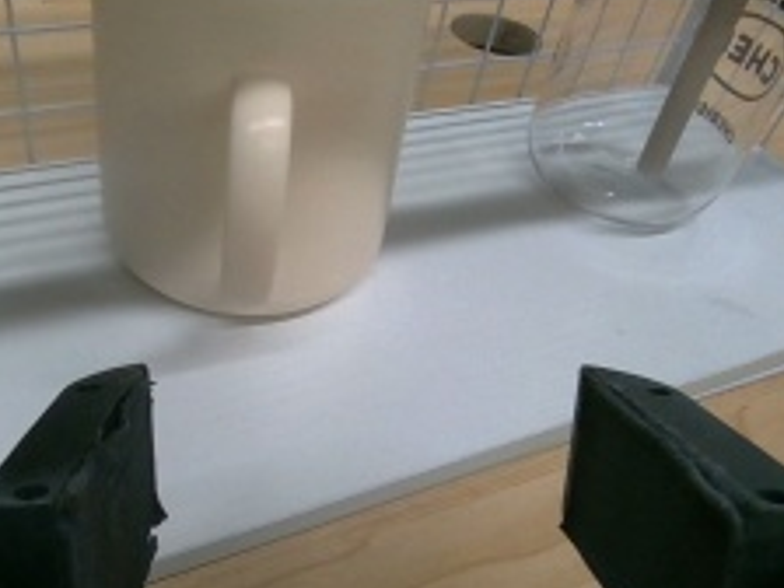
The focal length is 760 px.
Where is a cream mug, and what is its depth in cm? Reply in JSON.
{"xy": [257, 50], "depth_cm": 15.5}
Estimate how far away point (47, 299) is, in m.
0.21
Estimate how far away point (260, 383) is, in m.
0.20
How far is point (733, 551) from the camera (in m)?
0.07
